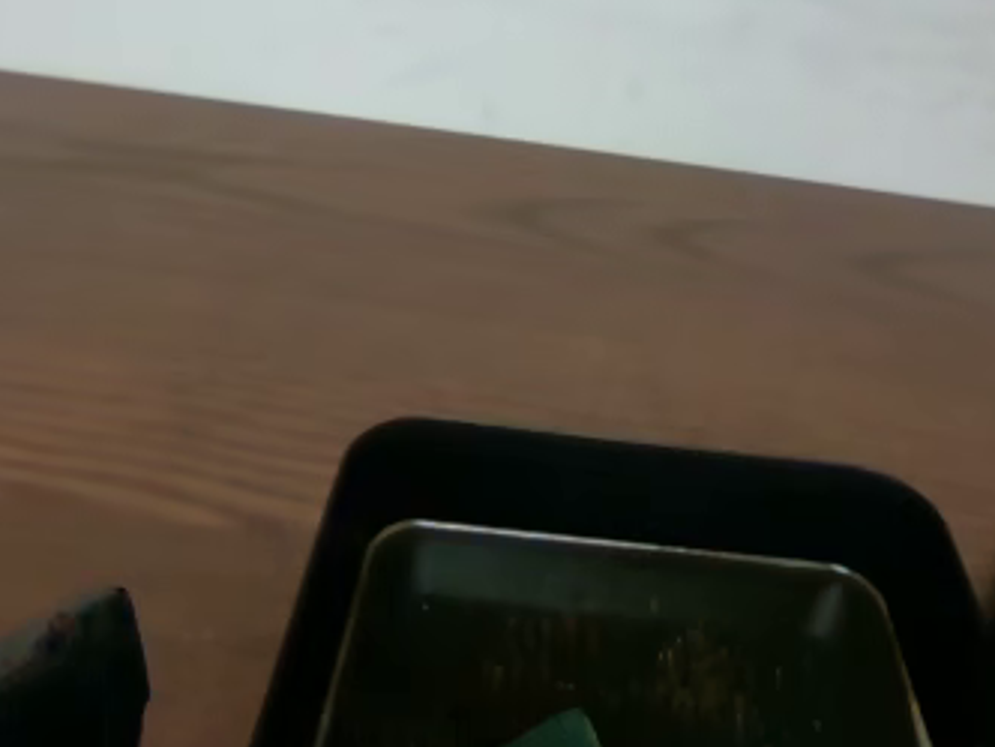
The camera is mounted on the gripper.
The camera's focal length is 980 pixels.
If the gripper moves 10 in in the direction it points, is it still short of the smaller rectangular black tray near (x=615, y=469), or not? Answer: No
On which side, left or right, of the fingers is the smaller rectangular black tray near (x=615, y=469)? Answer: Right
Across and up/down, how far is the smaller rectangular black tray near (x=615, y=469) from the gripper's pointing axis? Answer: 0.6 in to the right, then 4.7 in down
